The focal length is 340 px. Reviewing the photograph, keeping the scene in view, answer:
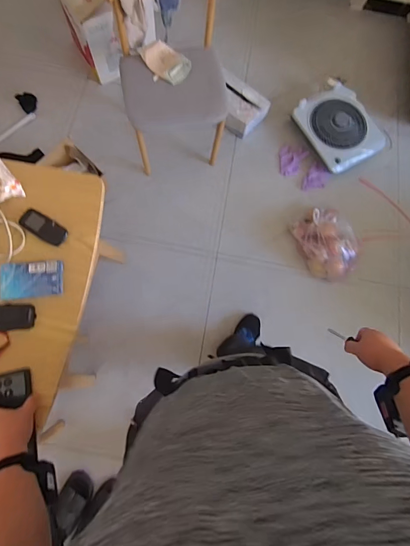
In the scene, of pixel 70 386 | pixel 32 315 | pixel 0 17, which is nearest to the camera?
pixel 32 315

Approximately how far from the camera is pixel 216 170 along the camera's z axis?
1.512m

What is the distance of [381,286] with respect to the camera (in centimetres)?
135.5

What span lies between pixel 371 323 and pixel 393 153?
888 millimetres

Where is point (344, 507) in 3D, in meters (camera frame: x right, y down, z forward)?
(0.090, 0.148, 0.250)

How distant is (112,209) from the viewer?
1405 millimetres

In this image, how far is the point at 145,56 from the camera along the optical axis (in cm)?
112.1

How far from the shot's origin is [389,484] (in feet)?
0.852

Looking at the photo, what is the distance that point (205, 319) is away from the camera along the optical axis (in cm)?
144.1

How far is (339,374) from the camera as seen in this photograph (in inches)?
54.38

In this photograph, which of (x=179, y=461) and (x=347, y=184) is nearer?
(x=179, y=461)

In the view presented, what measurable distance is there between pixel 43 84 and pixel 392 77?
5.773 ft

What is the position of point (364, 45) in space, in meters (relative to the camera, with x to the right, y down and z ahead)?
(0.868, -1.248, 1.706)

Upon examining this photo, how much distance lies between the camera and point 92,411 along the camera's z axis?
1351 mm

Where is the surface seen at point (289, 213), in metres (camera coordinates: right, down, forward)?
(0.378, -0.287, 1.522)

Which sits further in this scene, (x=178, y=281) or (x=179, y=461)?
(x=178, y=281)

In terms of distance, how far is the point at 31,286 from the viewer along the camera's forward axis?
685 mm

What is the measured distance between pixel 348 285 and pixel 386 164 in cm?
72.3

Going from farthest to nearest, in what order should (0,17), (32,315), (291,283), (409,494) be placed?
1. (0,17)
2. (291,283)
3. (32,315)
4. (409,494)

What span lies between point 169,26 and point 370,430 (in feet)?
4.376

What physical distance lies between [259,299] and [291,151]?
70.6 cm

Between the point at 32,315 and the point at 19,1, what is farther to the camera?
the point at 19,1

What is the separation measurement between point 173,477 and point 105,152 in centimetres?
158.4
